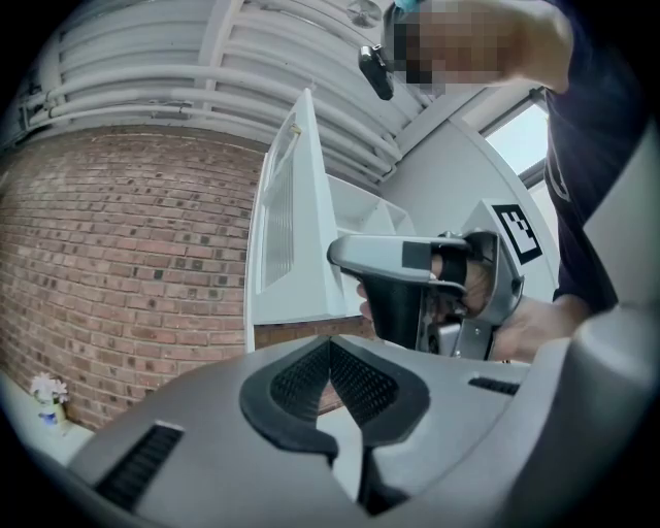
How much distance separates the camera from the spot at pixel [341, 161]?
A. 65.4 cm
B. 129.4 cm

B

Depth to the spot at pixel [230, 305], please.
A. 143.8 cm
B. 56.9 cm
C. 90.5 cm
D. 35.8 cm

B

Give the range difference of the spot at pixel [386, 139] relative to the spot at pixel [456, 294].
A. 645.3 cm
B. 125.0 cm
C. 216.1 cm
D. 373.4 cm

B

